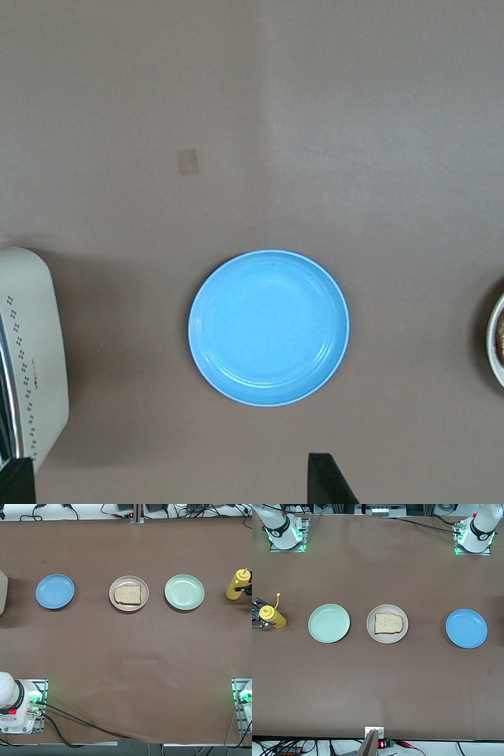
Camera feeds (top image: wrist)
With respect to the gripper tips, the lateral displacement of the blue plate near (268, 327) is 91mm right.
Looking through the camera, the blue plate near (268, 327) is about 582mm away.
